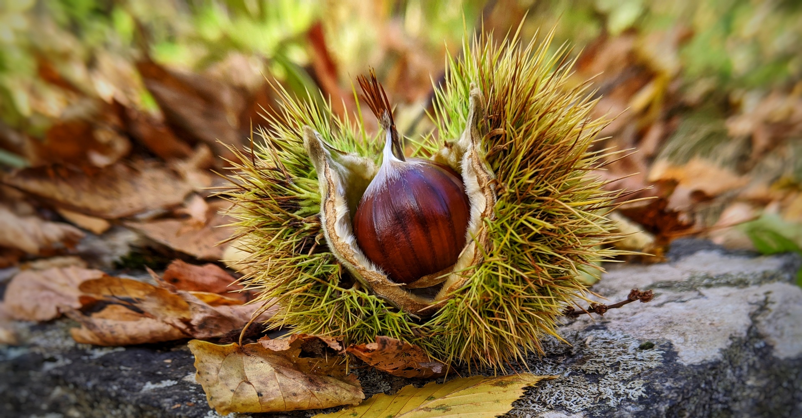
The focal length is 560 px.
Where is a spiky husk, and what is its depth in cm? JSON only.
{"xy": [521, 227], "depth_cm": 12.4}
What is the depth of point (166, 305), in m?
0.162
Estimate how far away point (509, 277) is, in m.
0.120
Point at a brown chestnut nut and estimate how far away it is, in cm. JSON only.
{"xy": [408, 206], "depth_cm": 12.8}
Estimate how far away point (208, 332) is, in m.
0.154
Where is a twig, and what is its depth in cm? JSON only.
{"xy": [606, 307], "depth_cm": 13.8}
